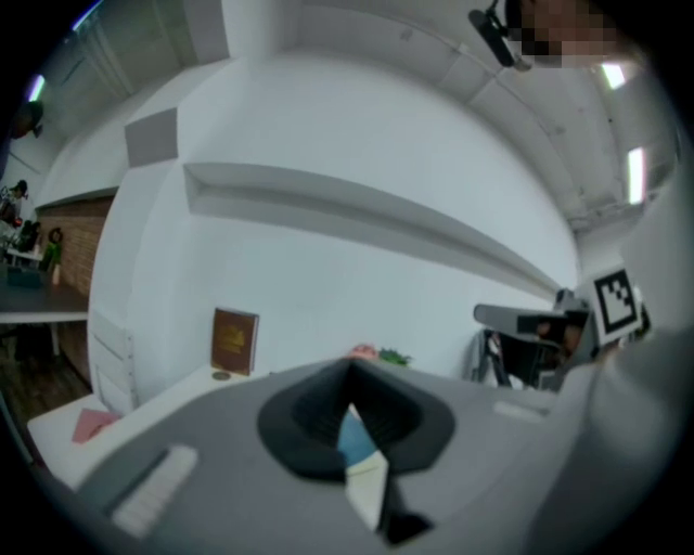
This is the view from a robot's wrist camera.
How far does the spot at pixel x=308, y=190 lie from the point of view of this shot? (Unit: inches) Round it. 22 inches
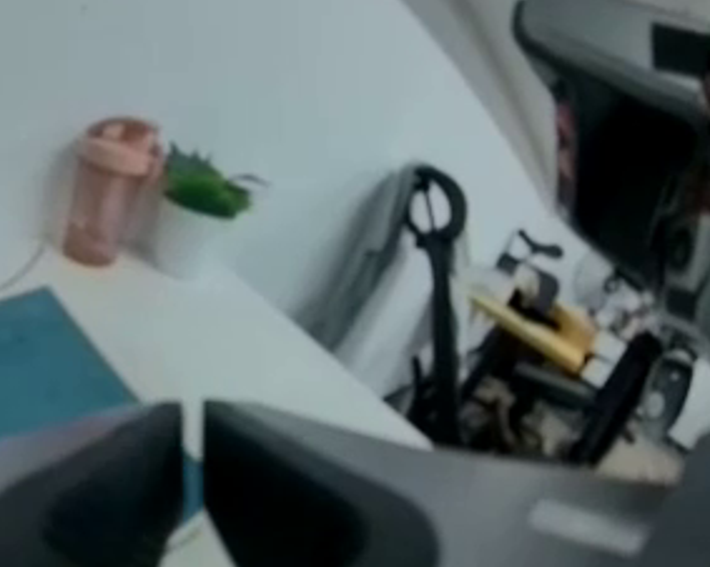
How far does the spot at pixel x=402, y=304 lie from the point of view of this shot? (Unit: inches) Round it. 55 inches
